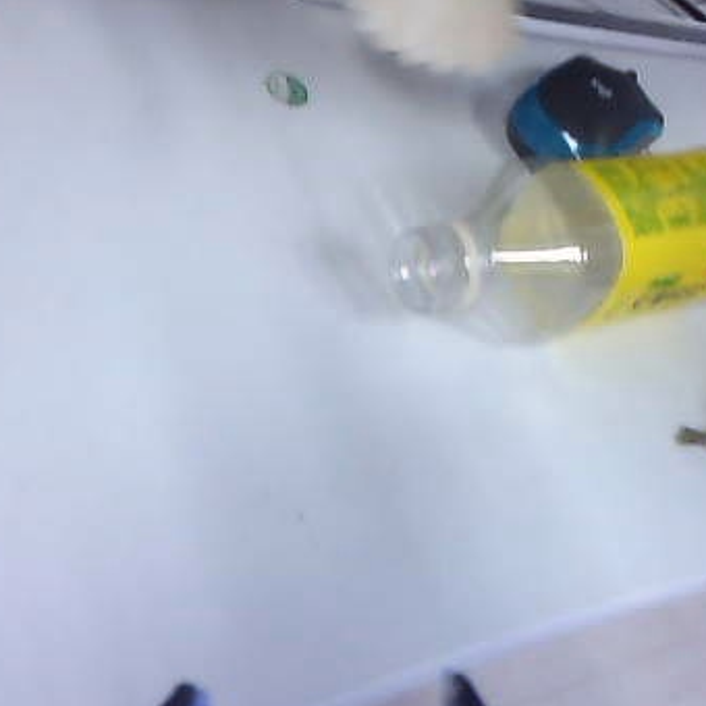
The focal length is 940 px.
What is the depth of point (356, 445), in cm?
30.0
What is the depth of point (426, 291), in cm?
32.2
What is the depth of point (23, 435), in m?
0.258
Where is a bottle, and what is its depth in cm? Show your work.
Location: (572, 243)
Opposite edges: (563, 163), (603, 322)
Apparent span = √((603 - 563)² + (322 - 163)²) = 164 px
Physical span ≈ 6.1 cm
Depth = focal length · physical span / apparent span = 940 · 6.1 / 164 = 35.0 cm
